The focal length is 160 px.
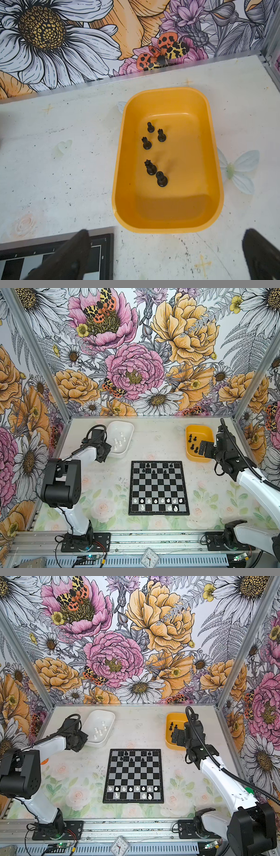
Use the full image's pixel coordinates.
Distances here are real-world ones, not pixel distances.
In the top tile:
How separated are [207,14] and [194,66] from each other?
0.368 ft

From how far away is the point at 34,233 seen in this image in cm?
31.6

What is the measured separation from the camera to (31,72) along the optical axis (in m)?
0.496

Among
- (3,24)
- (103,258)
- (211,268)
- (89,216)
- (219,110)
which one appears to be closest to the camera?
(211,268)

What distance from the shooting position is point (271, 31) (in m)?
0.378

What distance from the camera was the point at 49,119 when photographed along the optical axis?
454 mm

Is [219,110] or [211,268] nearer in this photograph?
[211,268]

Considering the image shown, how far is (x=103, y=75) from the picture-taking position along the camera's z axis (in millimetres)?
502

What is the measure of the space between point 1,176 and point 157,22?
481mm

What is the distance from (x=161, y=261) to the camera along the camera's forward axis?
0.779 ft

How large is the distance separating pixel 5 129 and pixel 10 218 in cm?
23.2

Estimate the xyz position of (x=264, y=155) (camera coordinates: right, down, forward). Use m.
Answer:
(0.241, 0.029, 0.267)

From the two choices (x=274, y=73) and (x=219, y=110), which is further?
(x=274, y=73)

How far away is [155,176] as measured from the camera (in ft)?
0.987

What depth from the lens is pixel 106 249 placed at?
254 millimetres

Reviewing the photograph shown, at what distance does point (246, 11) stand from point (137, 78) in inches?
12.25

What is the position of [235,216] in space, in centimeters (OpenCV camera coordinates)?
(16.1, 12.1, 23.6)
